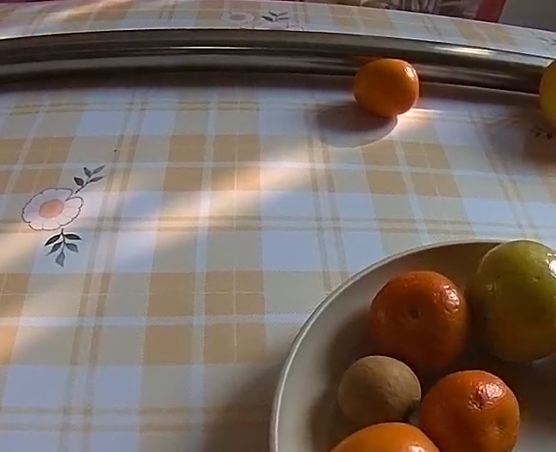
Need the farther of the point at (358, 76) and the point at (209, 186) from the camera.
Answer:
I'd go with the point at (358, 76).
Which sits closer to the camera, the point at (535, 108) or the point at (119, 270), in this frame?
Answer:
Should be the point at (119, 270).
Depth estimate for the point at (159, 153), please.
Answer:
Somewhere near 0.34 m.
What depth does the camera see the point at (368, 133) at?
Answer:
Estimated at 0.37 m.
Tell me the distance from the viewpoint to the point at (97, 23).
Answer:
It's about 0.46 m away.
